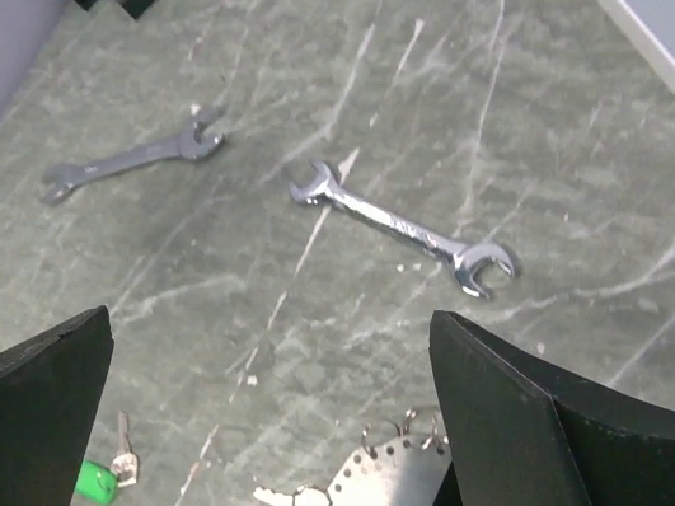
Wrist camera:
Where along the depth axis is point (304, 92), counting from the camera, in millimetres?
Around 439mm.
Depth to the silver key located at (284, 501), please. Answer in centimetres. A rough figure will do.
Around 32cm.
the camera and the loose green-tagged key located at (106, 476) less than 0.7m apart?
Yes.
